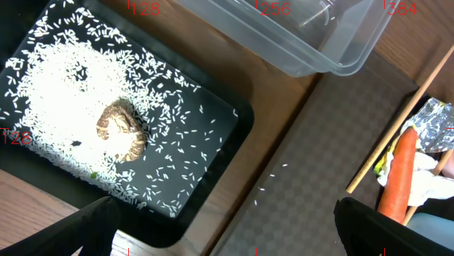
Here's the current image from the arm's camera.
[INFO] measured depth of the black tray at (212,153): 285 millimeters
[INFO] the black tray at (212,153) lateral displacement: left by 20 millimeters
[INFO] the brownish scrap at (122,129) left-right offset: left by 113 millimeters
